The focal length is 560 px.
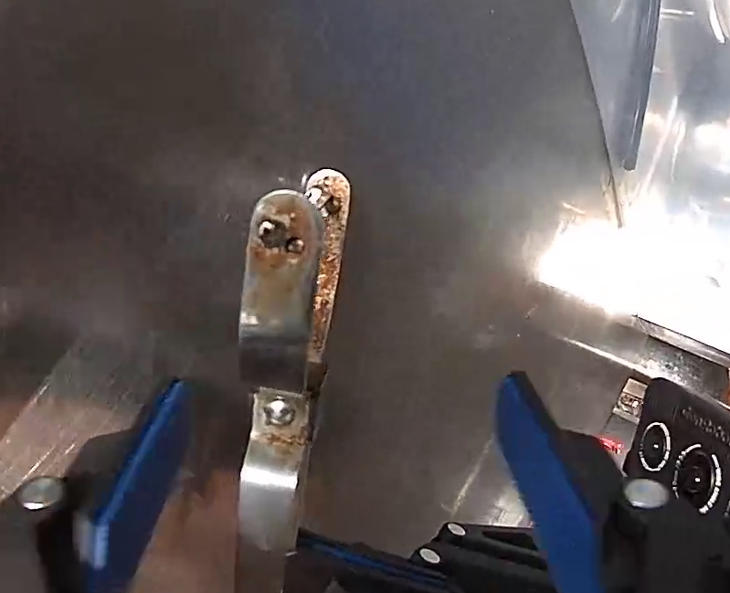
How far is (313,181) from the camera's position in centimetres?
14.0

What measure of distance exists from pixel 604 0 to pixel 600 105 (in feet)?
0.194

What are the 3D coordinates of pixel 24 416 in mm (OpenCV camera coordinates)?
(-71, 27, 101)

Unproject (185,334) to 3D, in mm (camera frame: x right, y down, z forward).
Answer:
(-42, 9, 128)

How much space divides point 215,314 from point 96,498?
6.3 centimetres

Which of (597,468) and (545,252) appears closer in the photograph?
(597,468)

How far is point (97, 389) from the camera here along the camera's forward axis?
11.3 cm

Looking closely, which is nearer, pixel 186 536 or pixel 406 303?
pixel 186 536

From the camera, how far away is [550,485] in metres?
0.097

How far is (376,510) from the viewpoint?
0.765 feet

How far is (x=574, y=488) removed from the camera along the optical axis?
0.291 ft

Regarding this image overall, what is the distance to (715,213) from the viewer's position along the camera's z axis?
0.448 m

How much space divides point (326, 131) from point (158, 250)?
53 millimetres

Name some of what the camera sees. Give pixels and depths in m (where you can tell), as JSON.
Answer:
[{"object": "shiny metal table", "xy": [177, 5], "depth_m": 0.096}, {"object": "thin metal peeler", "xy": [284, 315]}]

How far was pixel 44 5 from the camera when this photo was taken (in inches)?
3.02

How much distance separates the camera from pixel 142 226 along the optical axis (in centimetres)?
10.9

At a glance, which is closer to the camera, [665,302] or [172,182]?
[172,182]

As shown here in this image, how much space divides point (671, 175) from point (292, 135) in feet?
1.424
